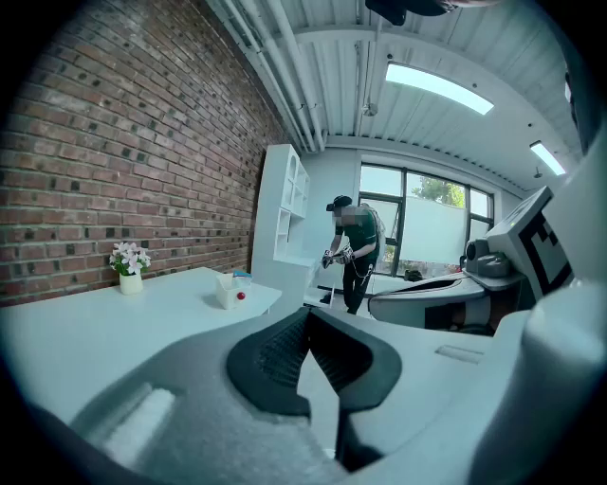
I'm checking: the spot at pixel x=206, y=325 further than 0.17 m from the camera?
Yep
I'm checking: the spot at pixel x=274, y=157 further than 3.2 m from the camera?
Nope
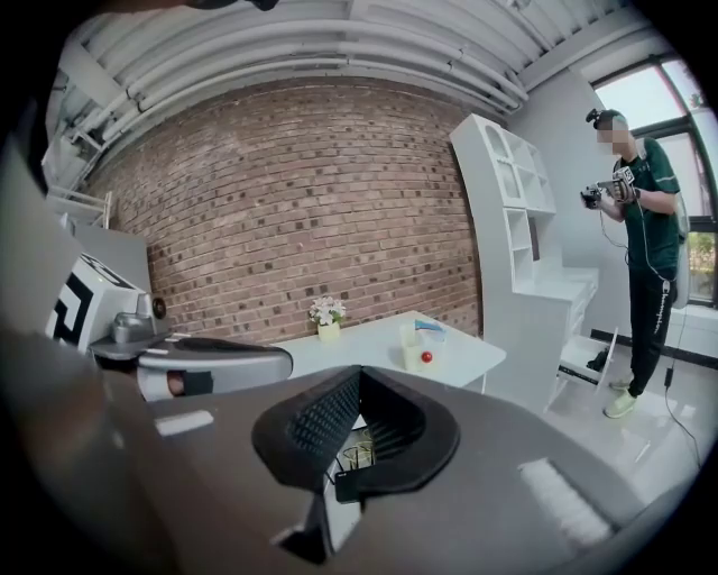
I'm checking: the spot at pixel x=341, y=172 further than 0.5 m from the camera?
Yep
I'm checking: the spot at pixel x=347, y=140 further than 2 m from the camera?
Nope
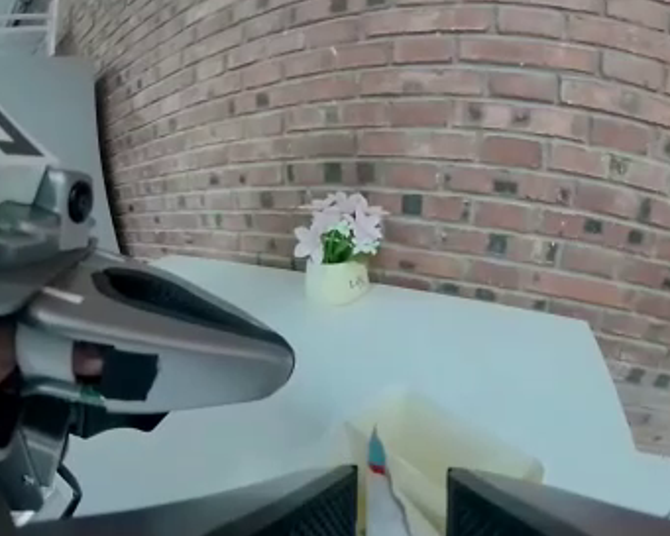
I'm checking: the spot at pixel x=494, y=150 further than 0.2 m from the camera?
Yep
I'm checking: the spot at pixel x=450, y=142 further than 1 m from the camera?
Nope
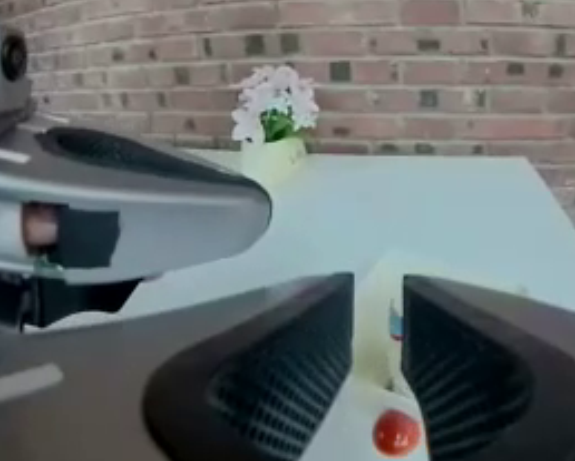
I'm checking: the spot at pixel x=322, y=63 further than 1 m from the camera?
Nope
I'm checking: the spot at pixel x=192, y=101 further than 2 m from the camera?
Nope
